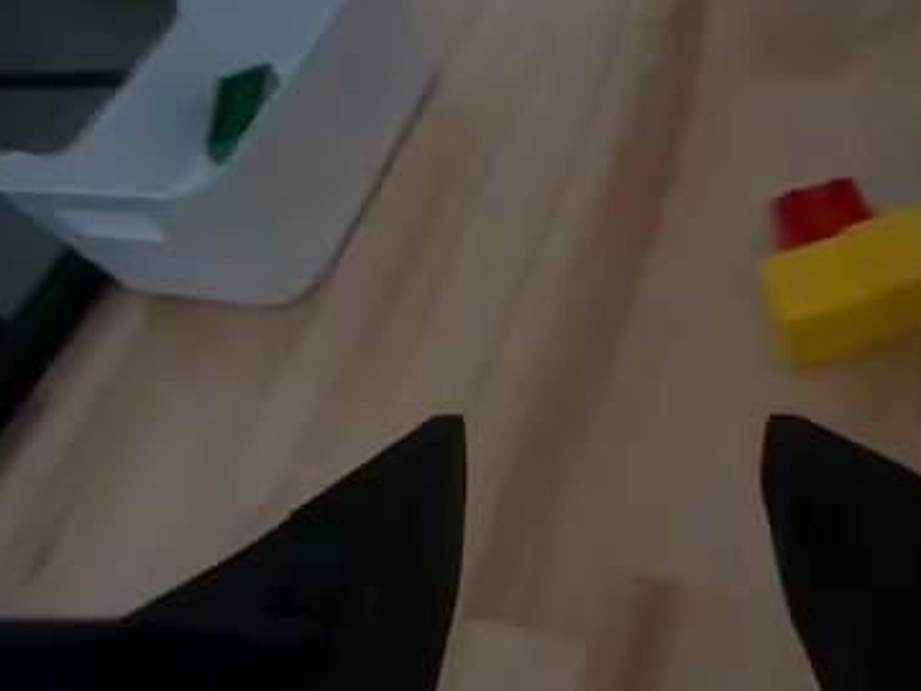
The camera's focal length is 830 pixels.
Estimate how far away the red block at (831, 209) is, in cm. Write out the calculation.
True span ≈ 3.4 cm
Edges: (775, 224), (867, 200)
Span in the image = √((867 - 775)² + (224 - 200)²) = 95 px
Distance = focal length · true span / span in the image = 830 · 3.4 / 95 = 29.7 cm
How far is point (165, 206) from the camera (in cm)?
31.5
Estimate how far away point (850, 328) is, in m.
0.278
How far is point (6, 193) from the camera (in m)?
0.350
